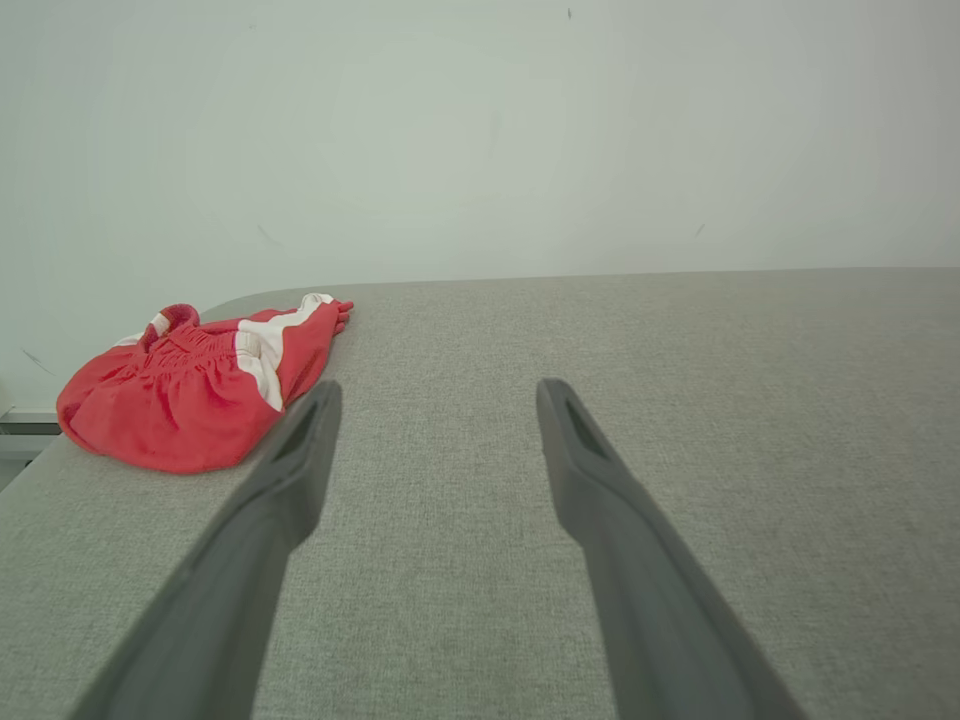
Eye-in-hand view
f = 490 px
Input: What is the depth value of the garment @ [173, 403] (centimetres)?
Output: around 29 cm
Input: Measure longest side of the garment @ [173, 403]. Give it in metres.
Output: around 0.19 m
